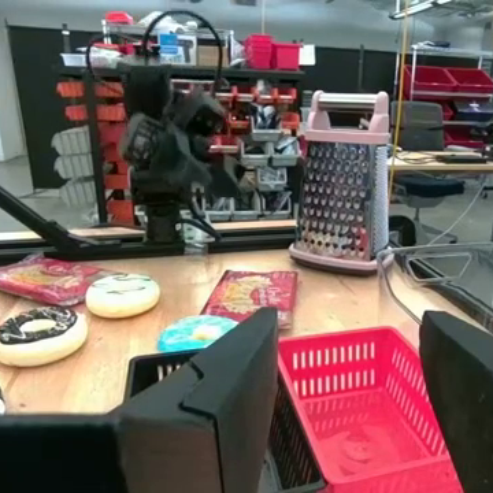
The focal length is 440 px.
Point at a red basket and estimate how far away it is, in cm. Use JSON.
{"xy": [352, 375], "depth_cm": 38.5}
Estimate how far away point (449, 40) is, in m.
4.927
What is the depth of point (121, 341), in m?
0.467
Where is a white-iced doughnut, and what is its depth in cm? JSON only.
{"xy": [125, 293], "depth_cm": 51.5}
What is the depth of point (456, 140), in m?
3.781
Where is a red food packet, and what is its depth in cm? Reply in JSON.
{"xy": [249, 292], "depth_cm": 58.3}
